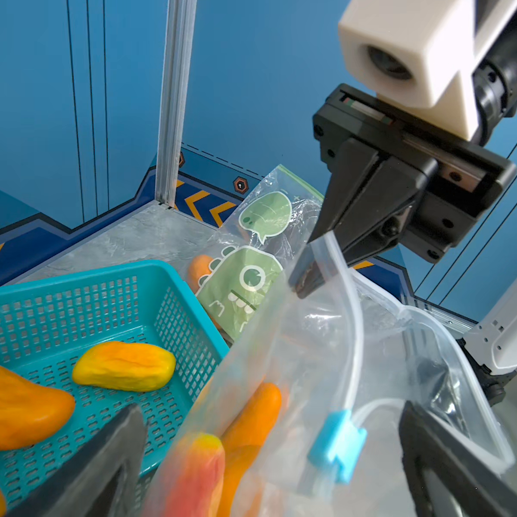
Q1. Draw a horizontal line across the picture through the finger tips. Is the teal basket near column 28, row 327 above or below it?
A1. above

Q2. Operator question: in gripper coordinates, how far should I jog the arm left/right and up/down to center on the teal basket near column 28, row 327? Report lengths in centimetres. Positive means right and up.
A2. [-31.4, -15.9]

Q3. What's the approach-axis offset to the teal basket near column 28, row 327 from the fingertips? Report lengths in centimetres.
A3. 22.9

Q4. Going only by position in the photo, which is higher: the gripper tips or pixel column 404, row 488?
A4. the gripper tips

